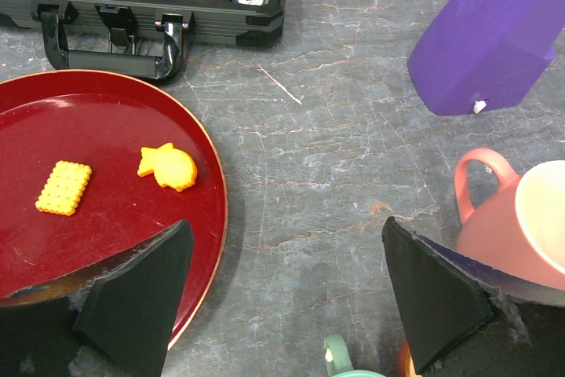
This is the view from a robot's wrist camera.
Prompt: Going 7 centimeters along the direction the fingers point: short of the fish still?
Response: Yes.

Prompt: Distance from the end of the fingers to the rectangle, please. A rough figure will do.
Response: Approximately 24 centimeters.

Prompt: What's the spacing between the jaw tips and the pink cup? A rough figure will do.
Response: Approximately 24 centimeters.

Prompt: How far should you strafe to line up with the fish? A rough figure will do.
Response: Left by 11 centimeters.

